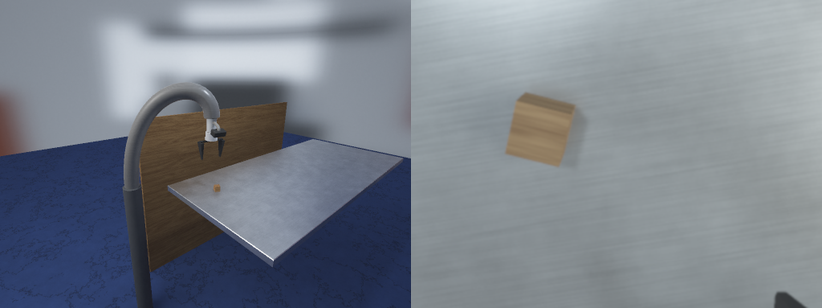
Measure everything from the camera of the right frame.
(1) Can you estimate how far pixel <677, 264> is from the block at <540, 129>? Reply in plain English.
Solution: Roughly 112 millimetres.
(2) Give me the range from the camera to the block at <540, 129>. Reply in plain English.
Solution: 277 millimetres from the camera.
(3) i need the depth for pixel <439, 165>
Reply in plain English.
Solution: 310 millimetres from the camera.
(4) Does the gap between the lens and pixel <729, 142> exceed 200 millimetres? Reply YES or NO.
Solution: YES
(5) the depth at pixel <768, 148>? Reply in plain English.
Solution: It's roughly 305 millimetres from the lens.
